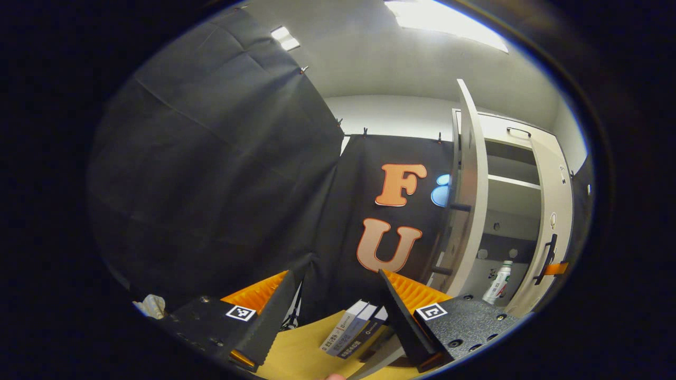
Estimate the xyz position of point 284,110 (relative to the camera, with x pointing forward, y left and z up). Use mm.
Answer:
(608, 220, 391)

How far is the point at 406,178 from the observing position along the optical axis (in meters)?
0.921

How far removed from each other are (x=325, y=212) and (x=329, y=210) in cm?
2.9

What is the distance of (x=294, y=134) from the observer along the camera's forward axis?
2.302ft

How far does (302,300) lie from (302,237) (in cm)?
43.7

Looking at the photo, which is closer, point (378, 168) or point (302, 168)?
point (302, 168)

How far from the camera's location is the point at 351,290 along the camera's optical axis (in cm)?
82.0

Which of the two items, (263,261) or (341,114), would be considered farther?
(341,114)

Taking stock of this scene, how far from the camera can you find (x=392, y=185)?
3.098 feet

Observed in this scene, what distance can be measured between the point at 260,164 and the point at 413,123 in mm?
1735

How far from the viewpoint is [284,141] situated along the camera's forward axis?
0.647 m

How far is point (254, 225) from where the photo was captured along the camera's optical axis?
21.48 inches

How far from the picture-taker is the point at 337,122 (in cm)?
107.6

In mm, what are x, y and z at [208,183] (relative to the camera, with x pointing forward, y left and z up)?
(373, 358, 29)

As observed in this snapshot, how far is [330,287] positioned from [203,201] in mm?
863

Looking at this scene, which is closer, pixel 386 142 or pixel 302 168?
pixel 302 168

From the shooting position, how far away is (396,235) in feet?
2.769

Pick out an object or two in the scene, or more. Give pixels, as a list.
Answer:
- white cabinet [507, 201]
- yellow wooden table [296, 358]
- white bottle [499, 282]
- crumpled white cloth [150, 306]
